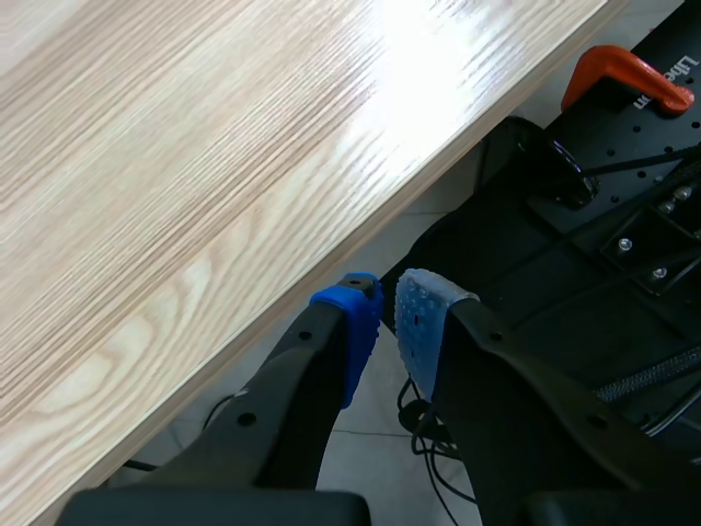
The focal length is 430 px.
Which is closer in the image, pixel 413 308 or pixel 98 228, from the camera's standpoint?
pixel 413 308

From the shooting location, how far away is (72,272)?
18.1 cm

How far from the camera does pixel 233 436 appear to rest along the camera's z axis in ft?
0.205

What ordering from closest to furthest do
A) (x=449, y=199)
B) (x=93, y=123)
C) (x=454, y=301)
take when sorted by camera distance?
1. (x=454, y=301)
2. (x=93, y=123)
3. (x=449, y=199)

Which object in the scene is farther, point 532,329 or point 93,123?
point 532,329

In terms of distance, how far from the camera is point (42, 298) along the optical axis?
0.181 meters

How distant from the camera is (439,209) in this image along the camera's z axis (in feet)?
2.905

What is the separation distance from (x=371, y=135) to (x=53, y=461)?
0.171 m

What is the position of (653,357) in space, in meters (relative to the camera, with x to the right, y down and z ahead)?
(0.219, 0.063, 0.311)

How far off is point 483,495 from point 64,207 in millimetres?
203

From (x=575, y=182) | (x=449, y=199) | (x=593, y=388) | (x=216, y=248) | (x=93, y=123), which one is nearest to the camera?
(x=216, y=248)

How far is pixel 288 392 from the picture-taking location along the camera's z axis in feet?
0.236

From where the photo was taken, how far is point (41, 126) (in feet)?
0.687

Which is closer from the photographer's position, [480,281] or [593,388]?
[593,388]

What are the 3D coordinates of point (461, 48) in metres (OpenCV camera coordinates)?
(0.041, -0.086, 0.165)

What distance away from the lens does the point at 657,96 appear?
0.349m

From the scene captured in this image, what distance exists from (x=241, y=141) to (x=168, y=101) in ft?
0.155

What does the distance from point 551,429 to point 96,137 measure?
8.60 inches

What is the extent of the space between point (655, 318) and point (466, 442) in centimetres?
29.9

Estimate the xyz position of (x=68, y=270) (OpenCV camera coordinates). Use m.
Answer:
(-0.122, -0.001, 0.181)

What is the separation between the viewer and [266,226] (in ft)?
0.539

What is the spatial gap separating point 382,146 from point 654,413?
27.4cm

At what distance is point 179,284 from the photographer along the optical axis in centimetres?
16.7
